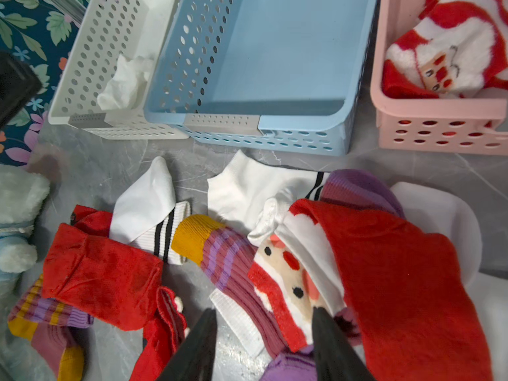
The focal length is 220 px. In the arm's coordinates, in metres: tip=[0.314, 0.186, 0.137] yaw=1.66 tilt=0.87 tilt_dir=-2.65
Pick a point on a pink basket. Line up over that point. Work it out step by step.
Pink basket: at (429, 130)
Spot straight below the gripper: (301, 301)
Error right in the picture ≈ 0.097 m
Error up in the picture ≈ 0.109 m
Picture right, in the arm's axes = (cos(yaw), sin(yaw)) = (cos(1.66), sin(1.66)) = (-0.089, 0.996)
Picture up, in the arm's axes = (-sin(yaw), cos(yaw)) = (-0.996, -0.089)
Move = error right × picture right + error up × picture up = 0.097 × (-0.089, 0.996) + 0.109 × (-0.996, -0.089) = (-0.117, 0.087) m
Goal = tip + move = (0.314, 0.186) + (-0.117, 0.087) = (0.197, 0.273) m
Length of the move = √((-0.117)² + 0.087²) = 0.146 m
Lined up to begin with (within 0.02 m)? 0.146 ≥ 0.02, so no
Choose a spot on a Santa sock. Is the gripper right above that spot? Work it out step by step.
Santa sock: at (471, 37)
Spot straight below the gripper: (301, 301)
Error right in the picture ≈ 0.125 m
Error up in the picture ≈ 0.156 m
Picture right, in the arm's axes = (cos(yaw), sin(yaw)) = (cos(1.66), sin(1.66)) = (-0.089, 0.996)
Picture up, in the arm's axes = (-sin(yaw), cos(yaw)) = (-0.996, -0.089)
Move = error right × picture right + error up × picture up = 0.125 × (-0.089, 0.996) + 0.156 × (-0.996, -0.089) = (-0.167, 0.111) m
Goal = tip + move = (0.314, 0.186) + (-0.167, 0.111) = (0.147, 0.297) m
Length of the move = √((-0.167)² + 0.111²) = 0.201 m
Lined up (within 0.02 m)? 0.201 ≥ 0.02, so no
